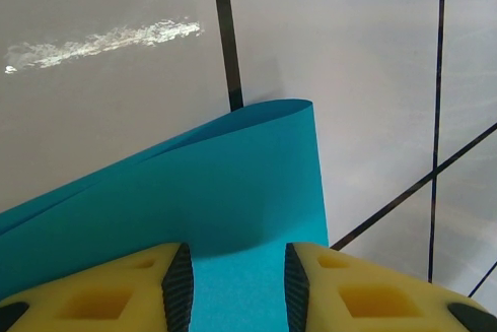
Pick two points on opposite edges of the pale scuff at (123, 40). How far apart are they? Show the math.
Real size ≈ 3.7 cm
Edges: (6, 59), (199, 28)
Size in pixels = √((199 - 6)² + (59 - 28)²) = 195 px
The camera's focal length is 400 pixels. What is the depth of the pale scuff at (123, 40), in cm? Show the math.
Depth = focal length × real size / size in pixels = 400 × 3.7 / 195 = 7.6 cm
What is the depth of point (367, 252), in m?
0.147
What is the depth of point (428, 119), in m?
0.158
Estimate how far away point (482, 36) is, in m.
0.175
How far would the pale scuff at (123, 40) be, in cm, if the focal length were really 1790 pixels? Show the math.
Depth = focal length × real size / size in pixels = 1790 × 3.7 / 195 = 34.0 cm
